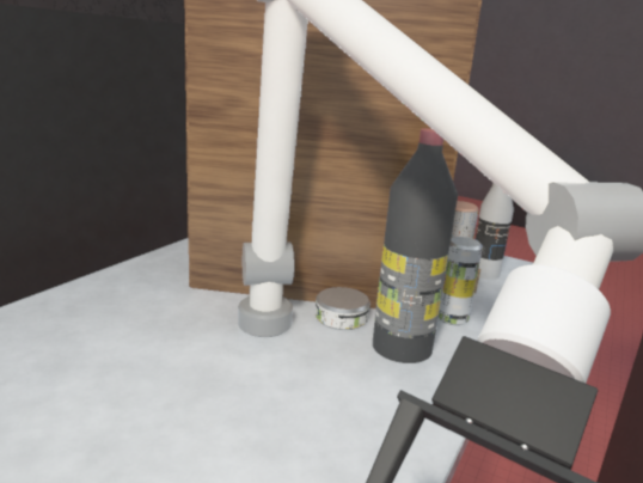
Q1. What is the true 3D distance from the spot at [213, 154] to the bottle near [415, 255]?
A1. 35.2 cm.

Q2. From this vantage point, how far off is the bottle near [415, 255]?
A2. 67.3 cm.

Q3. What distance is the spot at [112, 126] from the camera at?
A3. 106.5 cm.

